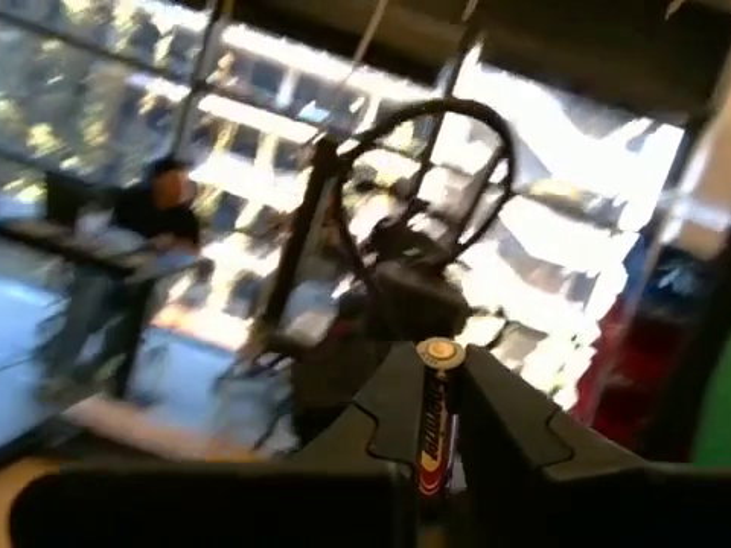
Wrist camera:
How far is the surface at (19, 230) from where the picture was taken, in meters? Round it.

~1.76 meters

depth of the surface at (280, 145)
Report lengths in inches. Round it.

~125 inches

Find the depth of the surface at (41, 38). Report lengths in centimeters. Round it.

~316 centimeters

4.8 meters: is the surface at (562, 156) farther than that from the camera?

No

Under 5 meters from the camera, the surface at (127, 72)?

Yes

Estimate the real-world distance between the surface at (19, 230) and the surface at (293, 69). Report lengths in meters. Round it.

~1.89 meters

